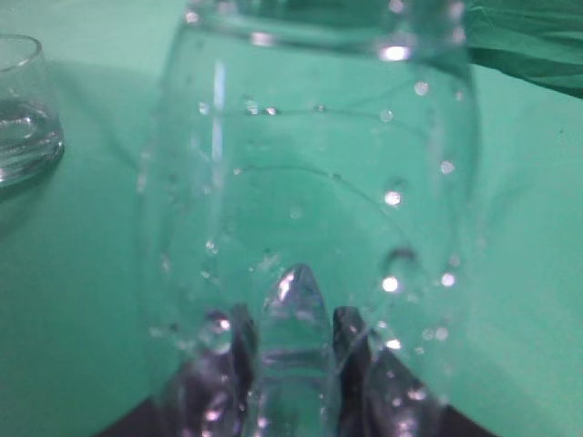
(1) Taking depth into account, what's the distance between the spot at column 310, row 164 and the spot at column 171, row 420 in metres? Leave out the unit.
Solution: 0.248
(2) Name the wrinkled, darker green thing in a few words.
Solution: green fabric or plastic sheet
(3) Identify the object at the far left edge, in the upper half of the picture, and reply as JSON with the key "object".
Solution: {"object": "clear drinking glass"}
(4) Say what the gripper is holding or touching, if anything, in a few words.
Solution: a large clear, see-through container
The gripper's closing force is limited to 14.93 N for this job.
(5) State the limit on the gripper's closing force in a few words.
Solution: 14.93 N
